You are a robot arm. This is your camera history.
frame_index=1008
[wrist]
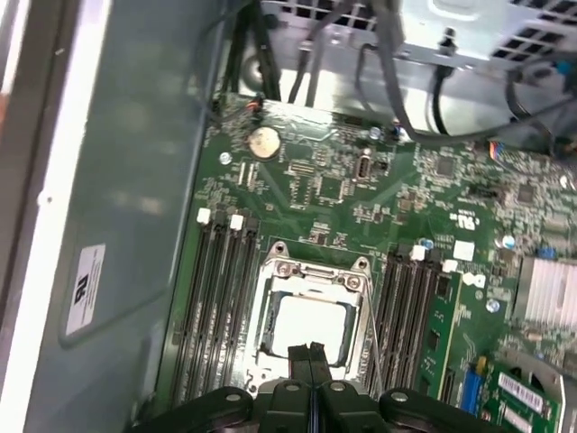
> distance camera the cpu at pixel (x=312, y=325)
roughly 22.7cm
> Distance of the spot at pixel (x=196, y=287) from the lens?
roughly 23.0cm
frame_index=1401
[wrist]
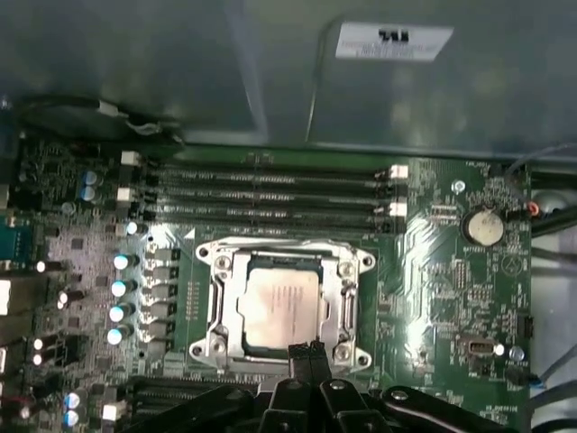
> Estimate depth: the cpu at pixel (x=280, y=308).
roughly 19.6cm
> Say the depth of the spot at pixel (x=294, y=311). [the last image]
roughly 19.6cm
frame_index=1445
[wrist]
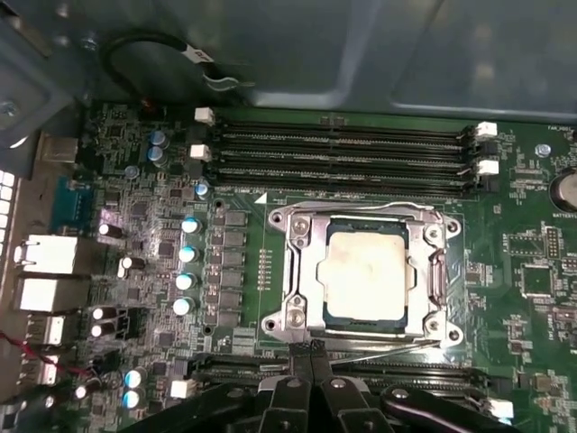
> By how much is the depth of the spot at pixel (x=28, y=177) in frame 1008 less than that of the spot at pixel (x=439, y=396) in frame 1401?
11.6cm
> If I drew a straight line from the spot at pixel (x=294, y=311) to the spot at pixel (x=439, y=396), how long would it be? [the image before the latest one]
roughly 9.6cm
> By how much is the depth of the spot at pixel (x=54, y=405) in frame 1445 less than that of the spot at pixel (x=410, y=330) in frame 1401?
3.5cm
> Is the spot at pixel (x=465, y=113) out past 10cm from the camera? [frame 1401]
yes
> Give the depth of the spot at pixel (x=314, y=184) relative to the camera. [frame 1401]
roughly 20.8cm
